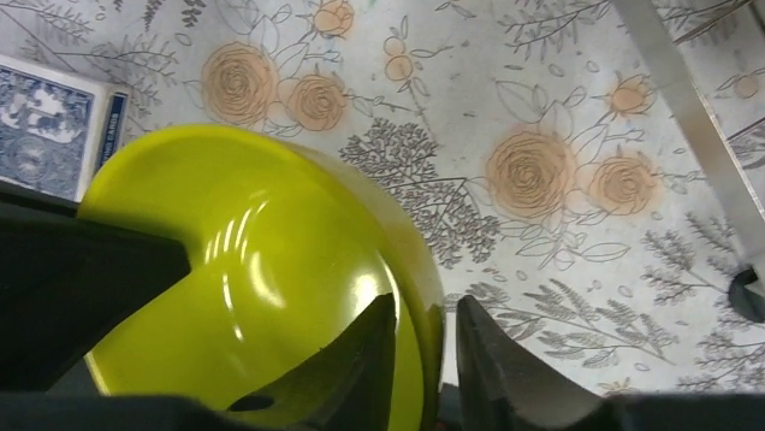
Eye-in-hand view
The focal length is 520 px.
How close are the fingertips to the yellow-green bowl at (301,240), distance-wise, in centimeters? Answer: Close to 5.0cm.
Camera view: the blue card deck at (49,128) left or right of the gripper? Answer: Going by the photo, left.
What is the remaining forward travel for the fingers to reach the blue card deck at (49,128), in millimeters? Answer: Looks like 121mm.
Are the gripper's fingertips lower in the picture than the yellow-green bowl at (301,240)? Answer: Yes.
